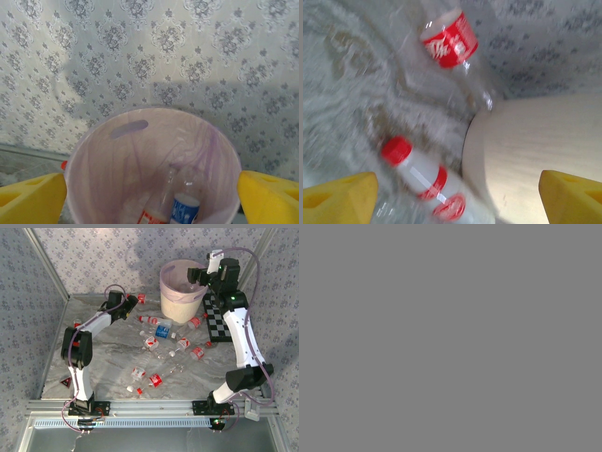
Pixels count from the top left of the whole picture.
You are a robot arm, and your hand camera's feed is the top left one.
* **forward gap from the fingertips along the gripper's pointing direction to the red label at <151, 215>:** 7.7 inches
